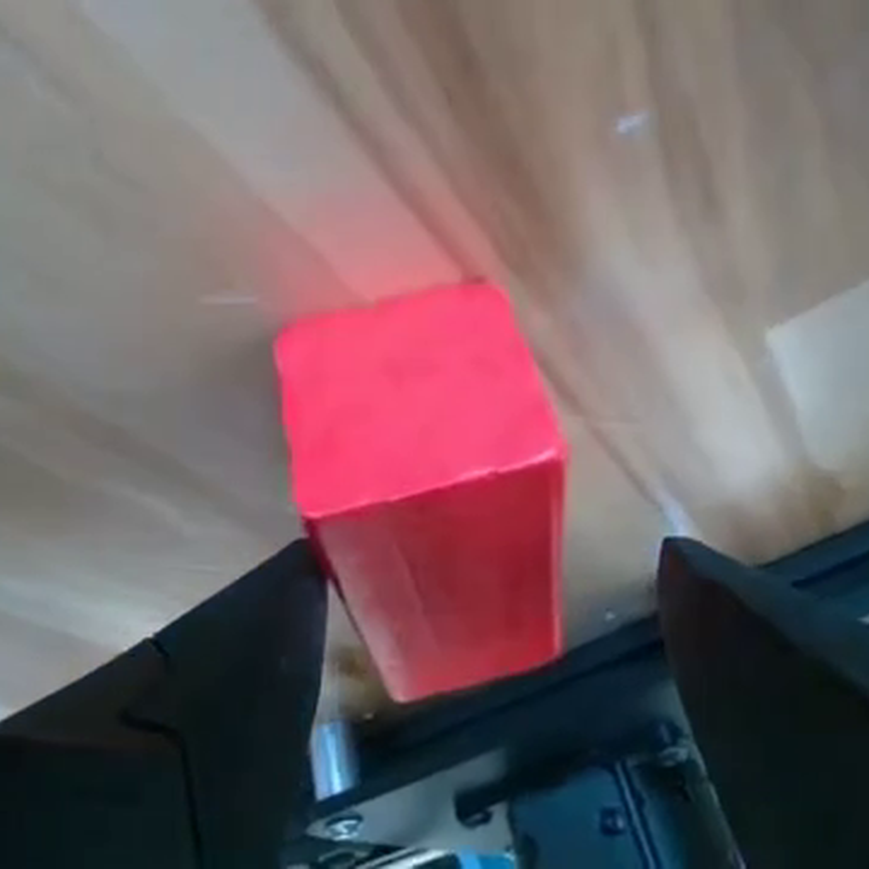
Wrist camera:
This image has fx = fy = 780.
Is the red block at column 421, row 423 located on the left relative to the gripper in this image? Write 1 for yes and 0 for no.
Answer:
1
